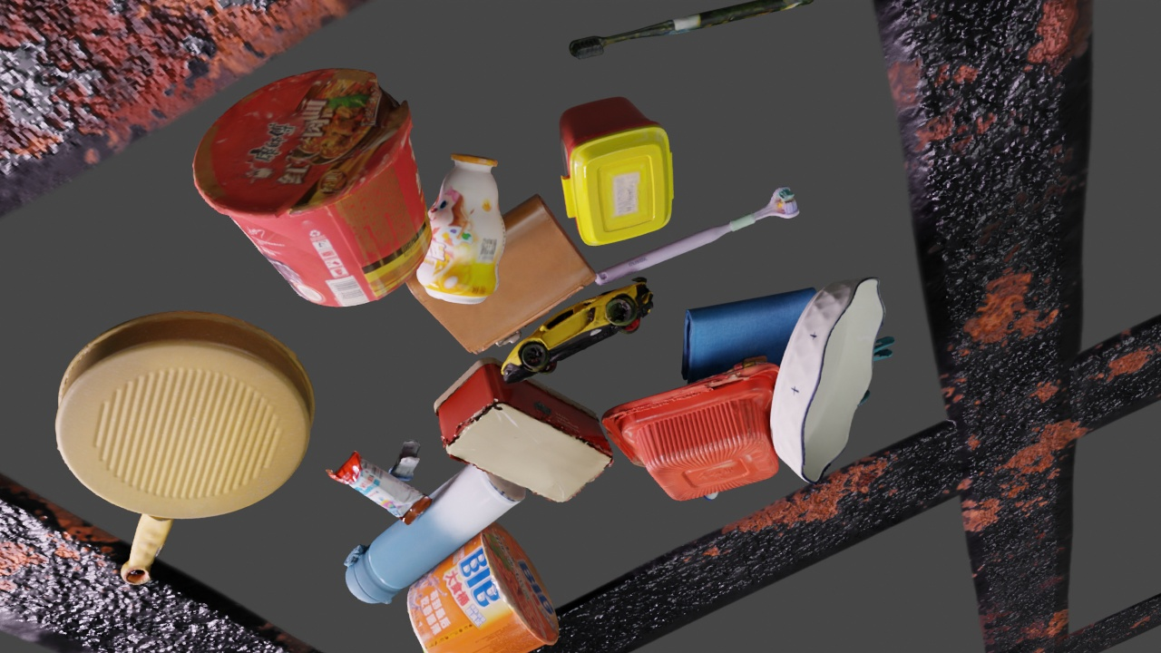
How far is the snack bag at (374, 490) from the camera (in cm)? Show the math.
Edges: (343, 464), (422, 512)
True size across the line of sight ≈ 9.2 cm
Size in pixels = √((422 - 343)² + (512 - 464)²) = 92 px
Focal length ≈ 830 px
Distance = focal length × true size / size in pixels = 830 × 9.2 / 92 = 83.0 cm
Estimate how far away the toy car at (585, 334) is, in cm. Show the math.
Edges: (500, 369), (652, 293)
True size across the line of sight ≈ 15.2 cm
Size in pixels = √((652 - 500)² + (369 - 293)²) = 170 px
Distance = focal length × true size / size in pixels = 830 × 15.2 / 170 = 74.2 cm
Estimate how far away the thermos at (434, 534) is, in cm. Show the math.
Edges: (351, 593), (501, 478)
True size across the line of sight ≈ 19.9 cm
Size in pixels = √((501 - 351)² + (593 - 478)²) = 189 px
Distance = focal length × true size / size in pixels = 830 × 19.9 / 189 = 87.4 cm
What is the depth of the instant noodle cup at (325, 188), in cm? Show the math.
Edges: (195, 186), (420, 186)
True size across the line of sight ≈ 15.1 cm
Size in pixels = 420 - 195 = 225 px
Distance = focal length × true size / size in pixels = 830 × 15.1 / 225 = 55.7 cm
